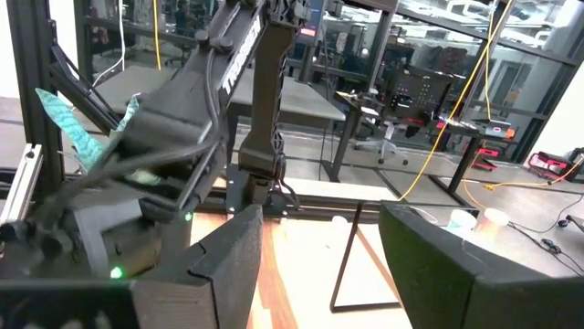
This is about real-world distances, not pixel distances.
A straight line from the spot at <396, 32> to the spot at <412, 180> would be 1.8 meters long.
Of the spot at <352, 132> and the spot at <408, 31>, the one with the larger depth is the spot at <408, 31>.
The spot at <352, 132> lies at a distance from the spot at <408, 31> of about 1.7 meters.
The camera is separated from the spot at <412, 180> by 3.3 meters.
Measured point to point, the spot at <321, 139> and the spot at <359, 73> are 0.9 meters apart.
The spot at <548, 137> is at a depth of 4.6 meters.
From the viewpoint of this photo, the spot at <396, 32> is 3.5 meters away.
